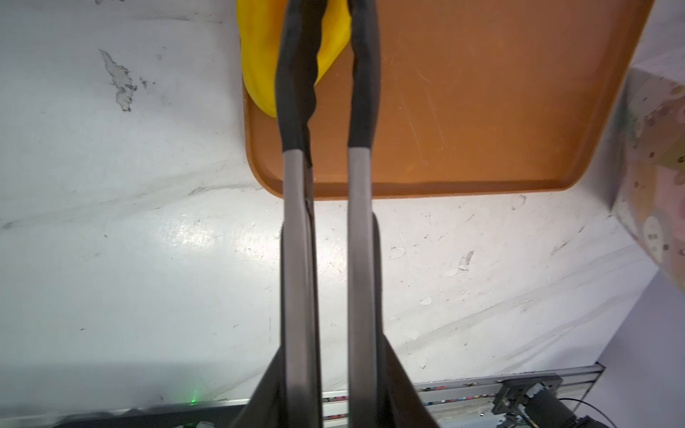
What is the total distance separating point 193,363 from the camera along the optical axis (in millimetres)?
211

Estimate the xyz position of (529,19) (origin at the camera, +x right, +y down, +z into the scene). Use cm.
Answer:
(16.6, -15.3, 20.6)

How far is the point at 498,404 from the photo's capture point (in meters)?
0.444

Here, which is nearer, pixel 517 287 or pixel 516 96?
pixel 516 96

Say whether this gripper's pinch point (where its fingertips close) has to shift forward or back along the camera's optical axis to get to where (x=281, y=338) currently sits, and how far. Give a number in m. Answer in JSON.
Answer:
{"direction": "back", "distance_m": 0.030}

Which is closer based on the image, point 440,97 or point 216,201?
point 216,201

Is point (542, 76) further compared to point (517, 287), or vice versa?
point (517, 287)

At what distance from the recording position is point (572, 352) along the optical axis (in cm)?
50.2

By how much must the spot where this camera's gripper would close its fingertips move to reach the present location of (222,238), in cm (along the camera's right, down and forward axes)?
(-8.6, -3.1, 9.0)

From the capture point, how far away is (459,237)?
0.890 ft

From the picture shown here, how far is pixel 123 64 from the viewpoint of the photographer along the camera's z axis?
134mm

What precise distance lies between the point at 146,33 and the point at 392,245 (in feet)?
0.760

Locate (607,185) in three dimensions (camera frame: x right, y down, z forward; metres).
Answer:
(0.385, -0.033, 0.340)

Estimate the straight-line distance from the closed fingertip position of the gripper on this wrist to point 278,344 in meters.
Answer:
0.168

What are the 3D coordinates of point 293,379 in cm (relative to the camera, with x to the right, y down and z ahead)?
(-1.1, 4.0, 6.1)

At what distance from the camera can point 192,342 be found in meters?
0.204

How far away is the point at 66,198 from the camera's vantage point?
145 millimetres

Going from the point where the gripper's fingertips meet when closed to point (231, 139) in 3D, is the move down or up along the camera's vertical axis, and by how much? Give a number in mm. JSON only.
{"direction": "up", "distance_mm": 96}

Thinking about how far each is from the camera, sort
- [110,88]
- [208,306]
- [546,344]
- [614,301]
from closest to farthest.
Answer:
1. [110,88]
2. [208,306]
3. [546,344]
4. [614,301]

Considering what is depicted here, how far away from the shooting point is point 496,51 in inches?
8.06

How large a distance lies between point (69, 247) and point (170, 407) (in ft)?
0.525

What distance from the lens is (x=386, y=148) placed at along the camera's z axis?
0.200m

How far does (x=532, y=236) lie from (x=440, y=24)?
0.922 feet

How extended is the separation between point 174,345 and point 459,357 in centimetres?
36.6

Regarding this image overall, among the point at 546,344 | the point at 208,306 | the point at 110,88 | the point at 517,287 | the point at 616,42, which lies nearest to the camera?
the point at 110,88

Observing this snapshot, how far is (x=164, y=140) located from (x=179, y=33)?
59mm

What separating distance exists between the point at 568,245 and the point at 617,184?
0.103 m
